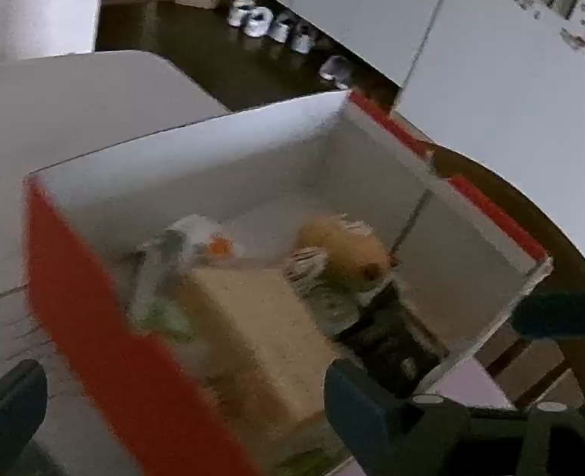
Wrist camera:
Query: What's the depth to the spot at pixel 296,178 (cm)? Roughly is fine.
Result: roughly 50cm
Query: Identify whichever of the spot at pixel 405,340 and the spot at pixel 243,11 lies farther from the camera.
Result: the spot at pixel 243,11
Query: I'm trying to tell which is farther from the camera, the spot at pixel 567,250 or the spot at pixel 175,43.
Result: the spot at pixel 175,43
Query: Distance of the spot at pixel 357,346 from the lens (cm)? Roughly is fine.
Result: roughly 36cm
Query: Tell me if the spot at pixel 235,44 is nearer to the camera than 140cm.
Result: no
